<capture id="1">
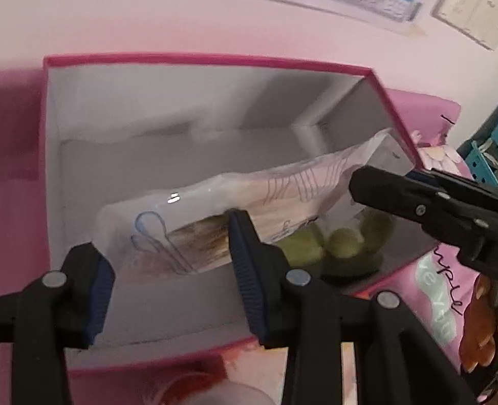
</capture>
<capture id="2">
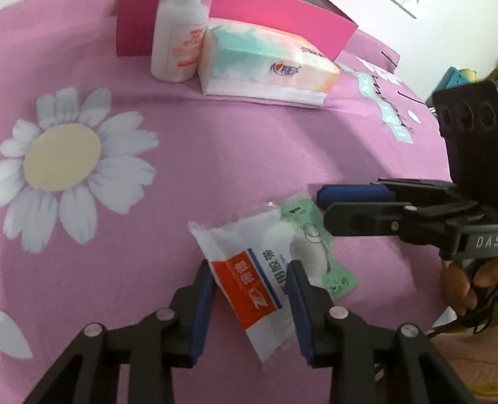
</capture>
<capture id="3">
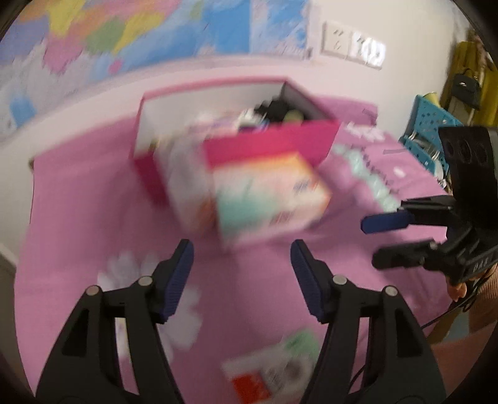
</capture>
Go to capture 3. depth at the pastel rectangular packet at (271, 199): 191 mm
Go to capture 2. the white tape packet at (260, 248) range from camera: 133 mm
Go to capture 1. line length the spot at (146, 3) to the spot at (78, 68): 78 mm
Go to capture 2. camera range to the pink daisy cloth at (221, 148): 172 mm
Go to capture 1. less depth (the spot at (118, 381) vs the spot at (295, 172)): the spot at (295, 172)
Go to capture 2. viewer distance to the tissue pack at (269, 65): 179 mm
